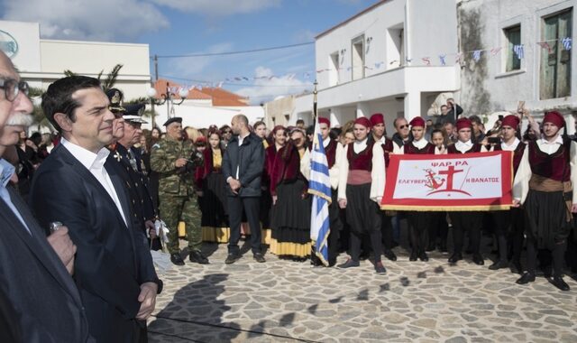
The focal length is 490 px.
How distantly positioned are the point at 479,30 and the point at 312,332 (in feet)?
47.5

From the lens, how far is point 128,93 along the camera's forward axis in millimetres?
29219

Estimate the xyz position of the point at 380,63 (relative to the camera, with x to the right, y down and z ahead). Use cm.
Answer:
(399, -470, 2127)

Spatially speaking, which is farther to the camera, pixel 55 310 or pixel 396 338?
pixel 396 338

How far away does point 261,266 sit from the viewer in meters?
6.75

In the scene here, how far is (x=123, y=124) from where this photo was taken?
301 centimetres

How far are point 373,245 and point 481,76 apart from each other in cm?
1201

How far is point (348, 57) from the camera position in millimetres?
24375

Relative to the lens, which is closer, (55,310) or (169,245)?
(55,310)

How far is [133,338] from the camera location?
2.32 m

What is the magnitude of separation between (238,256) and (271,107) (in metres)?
27.4

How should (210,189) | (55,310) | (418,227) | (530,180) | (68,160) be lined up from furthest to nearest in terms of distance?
1. (210,189)
2. (418,227)
3. (530,180)
4. (68,160)
5. (55,310)

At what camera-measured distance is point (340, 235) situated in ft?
24.9

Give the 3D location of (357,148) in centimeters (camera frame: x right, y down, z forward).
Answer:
(92, -31, 650)

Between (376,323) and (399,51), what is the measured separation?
18.3 metres

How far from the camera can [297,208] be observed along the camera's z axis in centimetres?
697

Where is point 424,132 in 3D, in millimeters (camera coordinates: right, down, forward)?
(1938, -560, 6965)

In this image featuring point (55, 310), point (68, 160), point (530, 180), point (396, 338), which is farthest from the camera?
point (530, 180)

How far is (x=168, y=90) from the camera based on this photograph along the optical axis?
18250 millimetres

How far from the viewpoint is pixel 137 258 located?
238 cm

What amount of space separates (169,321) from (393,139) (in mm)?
4572

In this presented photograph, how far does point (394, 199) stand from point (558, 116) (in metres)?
2.17
